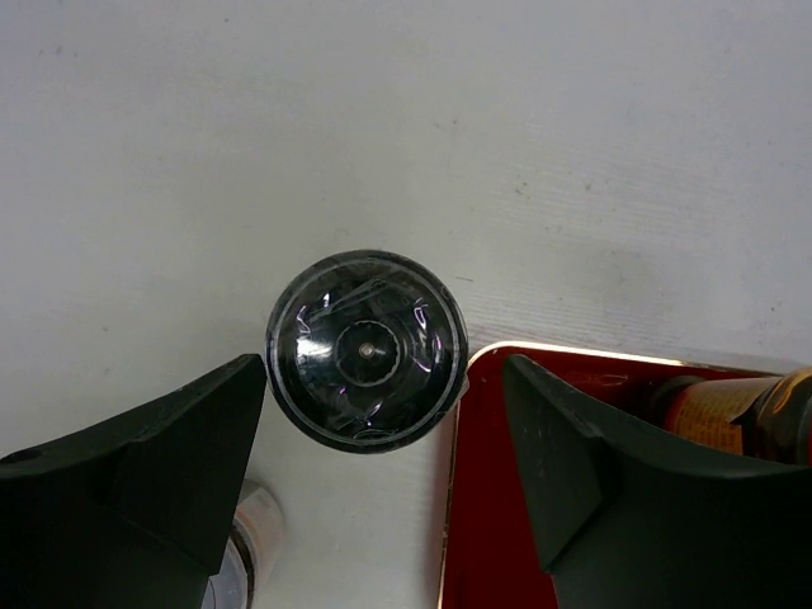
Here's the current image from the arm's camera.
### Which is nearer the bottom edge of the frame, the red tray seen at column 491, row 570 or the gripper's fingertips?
The red tray seen at column 491, row 570

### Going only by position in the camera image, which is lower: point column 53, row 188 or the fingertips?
The fingertips

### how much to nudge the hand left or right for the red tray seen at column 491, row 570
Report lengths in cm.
Right 5.6 centimeters

